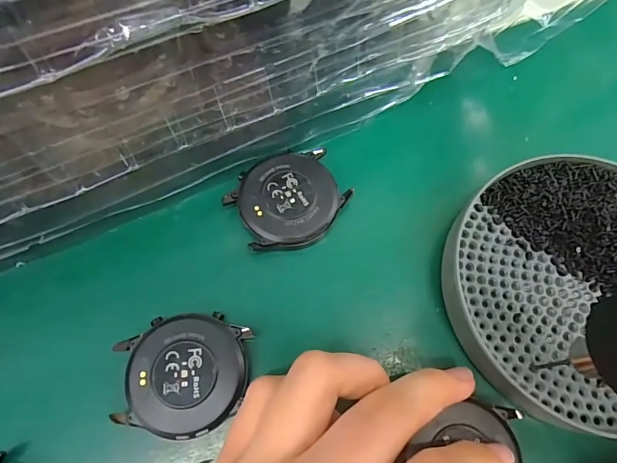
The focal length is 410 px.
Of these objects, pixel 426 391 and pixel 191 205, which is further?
pixel 191 205

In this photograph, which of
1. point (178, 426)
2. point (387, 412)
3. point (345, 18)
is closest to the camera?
point (387, 412)

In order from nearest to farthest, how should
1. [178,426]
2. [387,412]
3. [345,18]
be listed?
[387,412] < [178,426] < [345,18]

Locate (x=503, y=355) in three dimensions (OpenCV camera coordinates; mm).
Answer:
(78, 50, 166)

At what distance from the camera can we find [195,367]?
0.156 meters

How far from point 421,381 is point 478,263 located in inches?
2.47

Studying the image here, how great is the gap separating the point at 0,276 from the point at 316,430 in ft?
0.490

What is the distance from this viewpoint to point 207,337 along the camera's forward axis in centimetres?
16.0

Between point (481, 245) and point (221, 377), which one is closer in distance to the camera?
point (221, 377)

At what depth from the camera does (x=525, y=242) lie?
182 mm

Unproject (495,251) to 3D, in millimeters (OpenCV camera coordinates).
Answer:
(82, 9, 181)

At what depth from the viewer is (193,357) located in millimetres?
157

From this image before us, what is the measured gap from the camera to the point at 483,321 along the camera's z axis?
0.559 ft

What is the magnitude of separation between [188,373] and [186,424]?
0.058ft

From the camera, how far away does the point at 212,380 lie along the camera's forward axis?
155mm

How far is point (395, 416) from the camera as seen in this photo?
12.5 centimetres

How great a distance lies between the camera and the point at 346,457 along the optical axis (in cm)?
11.5

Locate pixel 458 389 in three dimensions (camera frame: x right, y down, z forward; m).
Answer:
(0.055, 0.058, 0.150)

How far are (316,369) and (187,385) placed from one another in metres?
0.055

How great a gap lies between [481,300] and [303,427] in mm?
94

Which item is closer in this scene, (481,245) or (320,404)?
(320,404)

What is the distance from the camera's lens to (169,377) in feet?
0.505

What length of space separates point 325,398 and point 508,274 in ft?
0.328
